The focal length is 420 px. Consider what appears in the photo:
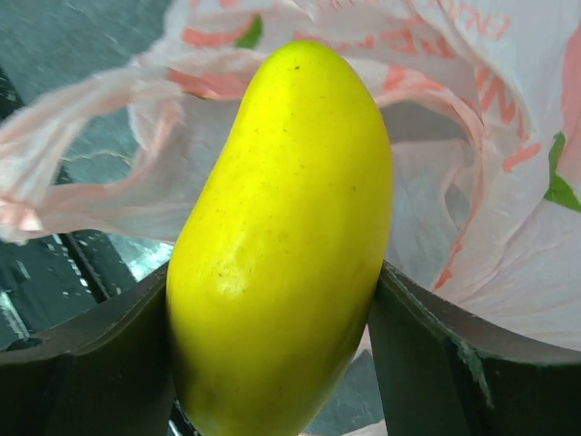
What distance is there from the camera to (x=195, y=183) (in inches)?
12.20

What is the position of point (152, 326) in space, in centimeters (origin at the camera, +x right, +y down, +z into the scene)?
(-3.4, 2.6, 10.0)

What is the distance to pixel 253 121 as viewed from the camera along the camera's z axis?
107mm

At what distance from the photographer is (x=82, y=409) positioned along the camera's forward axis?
66mm

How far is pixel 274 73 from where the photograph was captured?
0.109m

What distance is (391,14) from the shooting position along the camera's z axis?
16.9cm

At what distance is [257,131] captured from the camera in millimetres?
105

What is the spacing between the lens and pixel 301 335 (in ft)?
0.333

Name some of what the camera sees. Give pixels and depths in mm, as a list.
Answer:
- glossy yellow mango (284, 244): 98 mm

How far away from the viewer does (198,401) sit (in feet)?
0.355

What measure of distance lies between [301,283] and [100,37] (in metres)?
0.349

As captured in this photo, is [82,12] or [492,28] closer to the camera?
[492,28]

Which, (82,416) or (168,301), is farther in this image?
(168,301)

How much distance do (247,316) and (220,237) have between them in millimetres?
20

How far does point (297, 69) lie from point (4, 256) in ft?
1.107

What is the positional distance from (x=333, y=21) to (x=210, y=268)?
0.141 m

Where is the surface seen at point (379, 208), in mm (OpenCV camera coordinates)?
(24, -3, 113)

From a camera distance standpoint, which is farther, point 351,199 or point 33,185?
point 33,185
